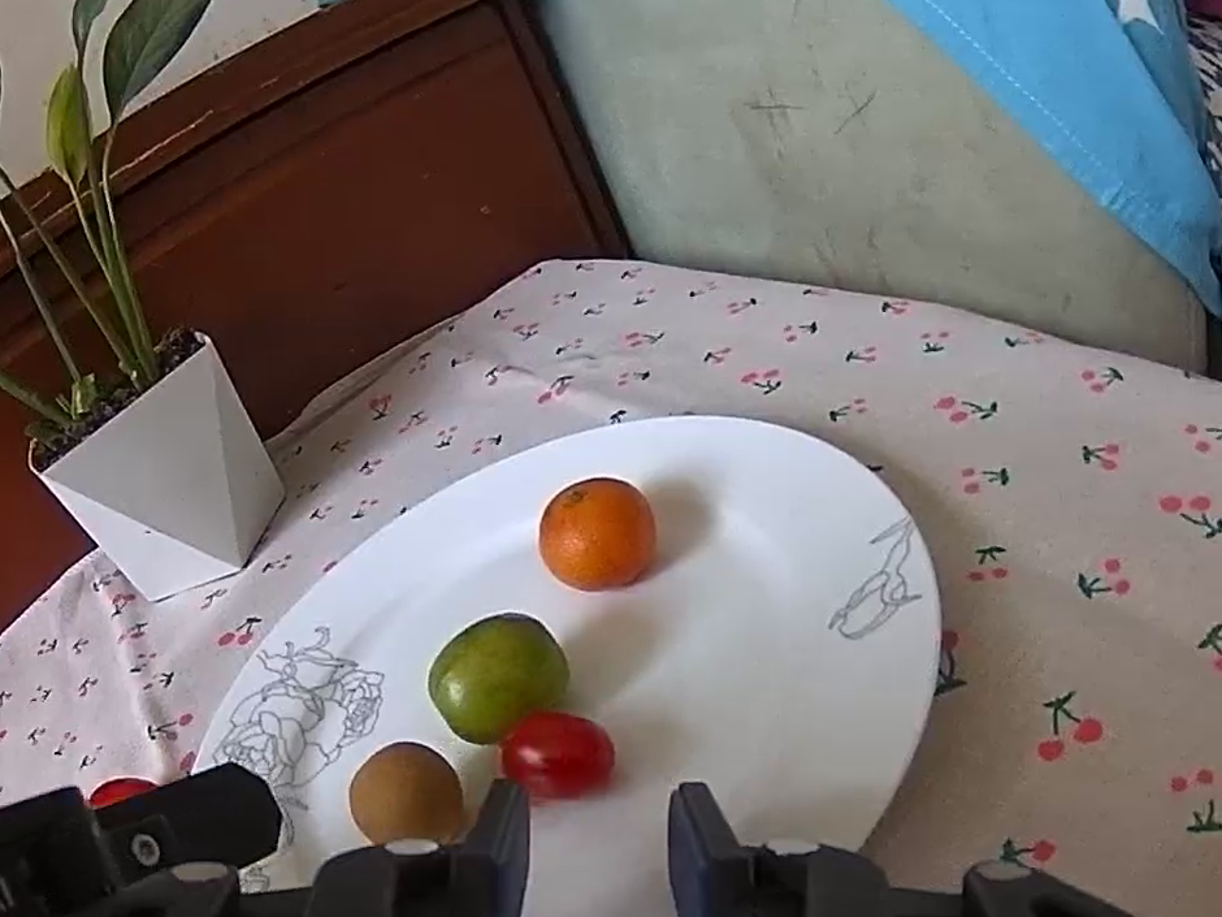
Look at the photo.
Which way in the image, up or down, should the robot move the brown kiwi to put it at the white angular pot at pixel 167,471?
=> up
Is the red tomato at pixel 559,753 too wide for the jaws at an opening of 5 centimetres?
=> no
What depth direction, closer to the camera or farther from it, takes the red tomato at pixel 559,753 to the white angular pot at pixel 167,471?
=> farther
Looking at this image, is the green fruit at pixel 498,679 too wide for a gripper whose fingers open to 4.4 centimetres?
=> no
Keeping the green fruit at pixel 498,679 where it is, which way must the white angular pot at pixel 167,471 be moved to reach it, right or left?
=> right
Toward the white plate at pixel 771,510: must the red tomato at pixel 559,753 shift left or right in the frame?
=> right
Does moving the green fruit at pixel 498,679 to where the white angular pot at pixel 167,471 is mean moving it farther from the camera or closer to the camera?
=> farther
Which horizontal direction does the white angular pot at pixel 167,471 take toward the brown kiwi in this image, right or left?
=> right
